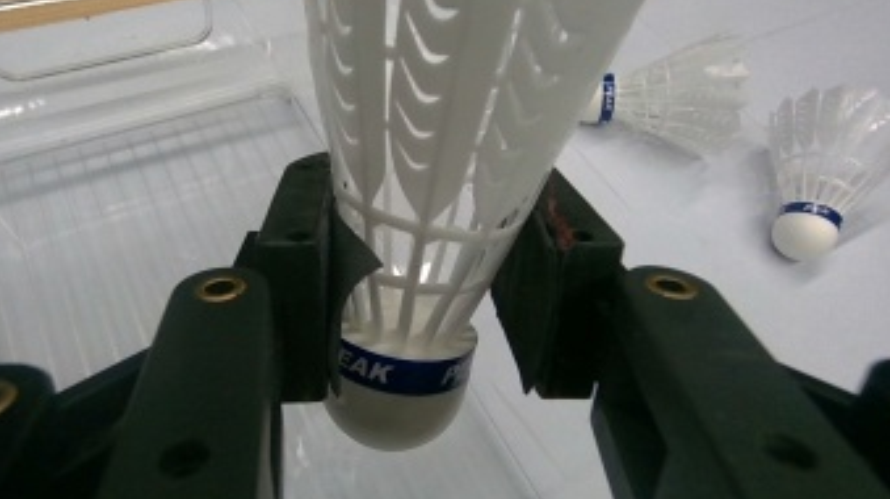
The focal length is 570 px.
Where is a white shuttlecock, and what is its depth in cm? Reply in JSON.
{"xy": [844, 132], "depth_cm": 26.5}
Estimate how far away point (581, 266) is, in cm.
8.2
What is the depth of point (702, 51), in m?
0.277
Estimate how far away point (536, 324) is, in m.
0.088
